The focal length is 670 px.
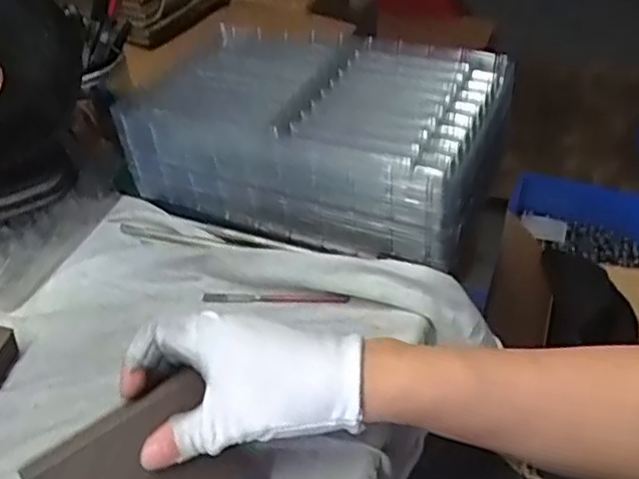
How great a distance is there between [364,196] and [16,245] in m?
0.27

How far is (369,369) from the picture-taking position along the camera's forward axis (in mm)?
347

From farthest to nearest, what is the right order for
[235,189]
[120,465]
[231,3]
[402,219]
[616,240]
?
[616,240], [231,3], [235,189], [402,219], [120,465]

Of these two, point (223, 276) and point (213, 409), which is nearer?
point (213, 409)

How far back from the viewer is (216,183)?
1.730ft

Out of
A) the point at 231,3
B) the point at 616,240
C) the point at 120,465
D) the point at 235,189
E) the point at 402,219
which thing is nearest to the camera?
the point at 120,465

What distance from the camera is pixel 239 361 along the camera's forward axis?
335 millimetres

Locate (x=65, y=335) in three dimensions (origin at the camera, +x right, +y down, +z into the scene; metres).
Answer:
(-0.183, 0.069, 0.483)

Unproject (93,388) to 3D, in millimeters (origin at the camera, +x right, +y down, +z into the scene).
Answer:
(-148, 97, 439)

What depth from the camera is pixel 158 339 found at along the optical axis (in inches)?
13.56

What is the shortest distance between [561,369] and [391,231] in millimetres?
158

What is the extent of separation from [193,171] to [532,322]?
0.78m

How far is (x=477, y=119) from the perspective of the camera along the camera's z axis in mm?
513

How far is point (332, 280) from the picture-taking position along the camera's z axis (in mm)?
484

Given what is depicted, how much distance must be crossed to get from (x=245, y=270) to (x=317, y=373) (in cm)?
17.6

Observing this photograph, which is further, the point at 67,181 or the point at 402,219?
the point at 67,181

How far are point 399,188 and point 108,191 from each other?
0.918ft

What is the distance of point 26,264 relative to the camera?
0.53m

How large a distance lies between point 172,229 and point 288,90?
149mm

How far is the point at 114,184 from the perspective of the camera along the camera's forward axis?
608 millimetres

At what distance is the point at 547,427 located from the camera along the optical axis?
1.164 ft

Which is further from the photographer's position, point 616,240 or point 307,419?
point 616,240

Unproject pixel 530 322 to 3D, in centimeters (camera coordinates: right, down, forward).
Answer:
(35.5, 13.9, 112.9)
